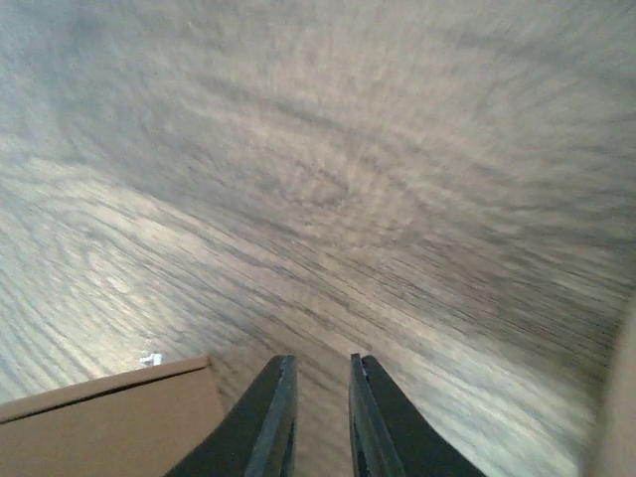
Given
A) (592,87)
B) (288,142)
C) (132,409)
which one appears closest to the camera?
(592,87)

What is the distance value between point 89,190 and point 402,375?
215mm

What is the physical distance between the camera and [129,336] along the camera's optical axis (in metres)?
0.21

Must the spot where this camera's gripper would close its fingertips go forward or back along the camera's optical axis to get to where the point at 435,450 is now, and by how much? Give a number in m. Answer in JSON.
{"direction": "back", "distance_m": 0.041}

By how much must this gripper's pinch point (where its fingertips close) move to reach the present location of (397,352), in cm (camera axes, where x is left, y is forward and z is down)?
(-2.8, 4.5, 0.7)

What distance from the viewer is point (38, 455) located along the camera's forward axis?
0.361ft

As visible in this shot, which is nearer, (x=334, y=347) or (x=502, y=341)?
(x=502, y=341)

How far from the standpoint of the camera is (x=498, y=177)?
12.9 cm

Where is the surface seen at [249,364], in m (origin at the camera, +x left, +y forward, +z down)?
(0.029, 0.171, 0.056)

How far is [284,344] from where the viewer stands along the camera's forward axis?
0.16 m

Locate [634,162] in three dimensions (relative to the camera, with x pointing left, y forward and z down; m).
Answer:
(-0.093, 0.112, -0.022)

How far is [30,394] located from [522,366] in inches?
11.45

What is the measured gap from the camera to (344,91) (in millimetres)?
160

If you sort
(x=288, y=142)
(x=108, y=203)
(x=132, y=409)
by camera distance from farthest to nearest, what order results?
1. (x=108, y=203)
2. (x=288, y=142)
3. (x=132, y=409)

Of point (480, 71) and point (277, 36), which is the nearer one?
point (480, 71)

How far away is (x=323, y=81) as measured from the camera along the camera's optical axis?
165mm

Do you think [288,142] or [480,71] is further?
[288,142]

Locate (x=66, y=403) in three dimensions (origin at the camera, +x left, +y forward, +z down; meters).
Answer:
(0.080, 0.123, 0.053)

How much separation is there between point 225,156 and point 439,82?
0.336 feet

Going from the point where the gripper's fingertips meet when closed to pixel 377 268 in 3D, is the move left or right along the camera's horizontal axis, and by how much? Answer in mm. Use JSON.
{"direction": "right", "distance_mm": 21}

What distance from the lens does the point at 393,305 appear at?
143 mm

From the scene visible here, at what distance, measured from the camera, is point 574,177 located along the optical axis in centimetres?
11.9

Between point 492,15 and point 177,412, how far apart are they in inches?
7.46

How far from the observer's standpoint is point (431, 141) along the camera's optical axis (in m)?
0.14

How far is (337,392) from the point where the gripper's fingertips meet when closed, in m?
0.06

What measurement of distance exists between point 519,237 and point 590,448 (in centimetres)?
6.4

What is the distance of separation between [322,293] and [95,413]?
8.9cm
